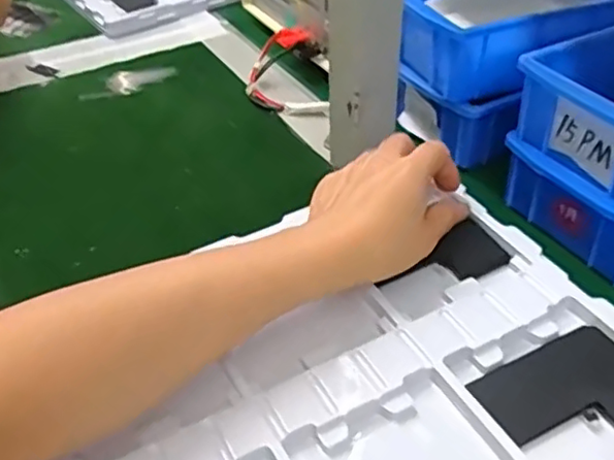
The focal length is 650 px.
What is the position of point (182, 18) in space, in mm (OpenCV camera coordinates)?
(-158, -267, 815)

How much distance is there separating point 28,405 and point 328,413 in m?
0.148

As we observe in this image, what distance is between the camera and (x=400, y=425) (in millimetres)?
339

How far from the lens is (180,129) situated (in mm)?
599

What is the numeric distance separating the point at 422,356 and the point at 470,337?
0.100 ft

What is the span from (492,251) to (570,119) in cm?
10.2

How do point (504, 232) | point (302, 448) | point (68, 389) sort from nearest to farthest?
point (68, 389) → point (302, 448) → point (504, 232)

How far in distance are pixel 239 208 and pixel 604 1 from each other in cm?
33.1

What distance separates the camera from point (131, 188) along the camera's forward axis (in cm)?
52.6

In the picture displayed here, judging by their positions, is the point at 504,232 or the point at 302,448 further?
the point at 504,232

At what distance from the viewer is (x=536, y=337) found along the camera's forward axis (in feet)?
1.226

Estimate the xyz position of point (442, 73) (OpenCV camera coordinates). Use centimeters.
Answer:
(10.4, -12.1, 51.1)

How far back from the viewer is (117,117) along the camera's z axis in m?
0.622

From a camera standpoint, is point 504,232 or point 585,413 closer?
point 585,413

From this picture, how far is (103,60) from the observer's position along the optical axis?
2.454ft

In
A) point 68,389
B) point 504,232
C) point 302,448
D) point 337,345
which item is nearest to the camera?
point 68,389

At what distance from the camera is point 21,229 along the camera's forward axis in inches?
19.65

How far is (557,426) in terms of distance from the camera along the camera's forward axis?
0.335 meters

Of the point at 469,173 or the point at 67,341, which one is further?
the point at 469,173

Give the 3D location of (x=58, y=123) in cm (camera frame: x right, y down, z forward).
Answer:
(-23.9, -10.2, 61.1)

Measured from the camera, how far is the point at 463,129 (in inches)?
21.03

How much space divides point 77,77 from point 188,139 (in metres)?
0.201

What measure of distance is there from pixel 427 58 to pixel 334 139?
0.099 meters
